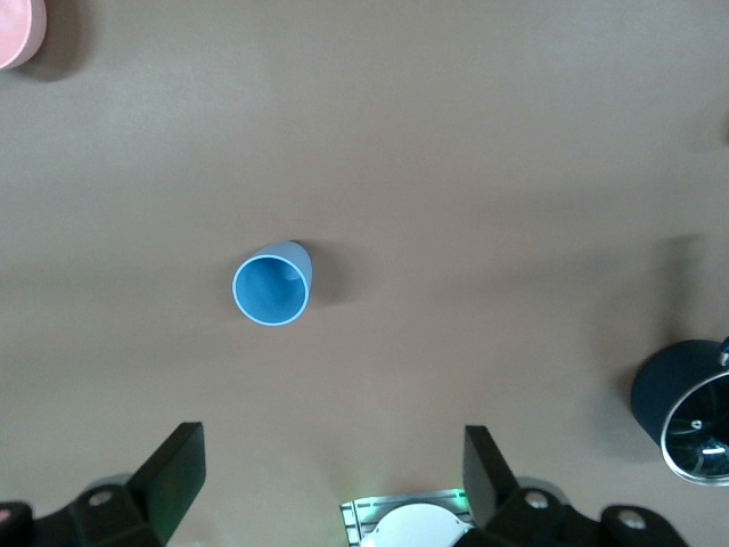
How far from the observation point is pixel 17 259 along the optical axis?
55.3 cm

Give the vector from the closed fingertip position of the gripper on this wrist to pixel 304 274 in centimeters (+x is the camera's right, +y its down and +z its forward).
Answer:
(-5.5, -6.1, 29.8)

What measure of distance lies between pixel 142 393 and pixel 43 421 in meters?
0.159

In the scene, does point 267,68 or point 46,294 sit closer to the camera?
point 267,68

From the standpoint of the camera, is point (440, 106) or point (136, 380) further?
point (136, 380)

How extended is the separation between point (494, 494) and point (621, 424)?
635mm

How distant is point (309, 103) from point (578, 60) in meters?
0.299

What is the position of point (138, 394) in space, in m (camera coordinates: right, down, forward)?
(-0.323, 0.169, 0.617)

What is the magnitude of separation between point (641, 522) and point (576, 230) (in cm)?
49.9

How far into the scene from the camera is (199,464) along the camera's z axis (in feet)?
0.475

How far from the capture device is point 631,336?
1.917 feet

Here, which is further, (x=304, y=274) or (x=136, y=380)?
(x=136, y=380)

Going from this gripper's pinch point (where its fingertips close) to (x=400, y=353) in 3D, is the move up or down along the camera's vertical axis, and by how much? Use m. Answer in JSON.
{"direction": "down", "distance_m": 0.046}

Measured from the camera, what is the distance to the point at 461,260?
1.808 ft

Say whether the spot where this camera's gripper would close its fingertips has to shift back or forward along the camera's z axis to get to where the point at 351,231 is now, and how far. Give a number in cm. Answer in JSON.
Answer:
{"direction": "forward", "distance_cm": 37.7}

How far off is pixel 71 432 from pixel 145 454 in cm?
11.0

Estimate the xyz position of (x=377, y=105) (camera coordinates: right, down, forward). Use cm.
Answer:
(1.1, -19.0, 49.3)

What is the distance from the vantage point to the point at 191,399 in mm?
619

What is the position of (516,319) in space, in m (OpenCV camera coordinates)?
(0.196, 0.058, 0.577)

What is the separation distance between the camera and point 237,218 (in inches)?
21.08

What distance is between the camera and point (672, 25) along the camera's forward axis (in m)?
0.466

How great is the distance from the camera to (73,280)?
22.15 inches

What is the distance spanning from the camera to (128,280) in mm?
562

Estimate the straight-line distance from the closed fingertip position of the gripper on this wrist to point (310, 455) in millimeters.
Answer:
533

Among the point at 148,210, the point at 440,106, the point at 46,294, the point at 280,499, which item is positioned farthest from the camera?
the point at 280,499

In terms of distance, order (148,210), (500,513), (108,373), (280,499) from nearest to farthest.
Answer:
(500,513), (148,210), (108,373), (280,499)

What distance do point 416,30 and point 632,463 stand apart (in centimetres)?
66.9
